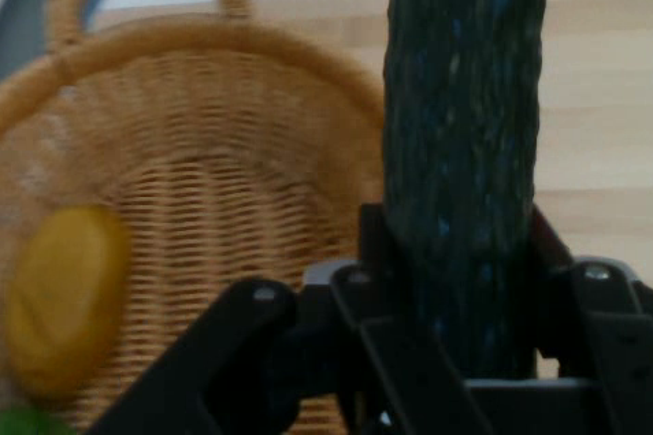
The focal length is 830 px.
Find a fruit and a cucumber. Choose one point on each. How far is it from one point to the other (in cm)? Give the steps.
Fruit: at (67, 298), depth ≈ 37.4 cm
Cucumber: at (467, 93), depth ≈ 15.0 cm
Difference in the image plane ≈ 16.1 cm
Depth difference = 37.4 − 15.0 = 22.4 cm
Straight-line distance = √(difference in the image plane² + depth difference²) = √(16.1² + 22.4²) = 27.6 cm
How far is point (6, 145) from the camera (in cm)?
43.2
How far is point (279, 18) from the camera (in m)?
0.523
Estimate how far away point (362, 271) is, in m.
0.140
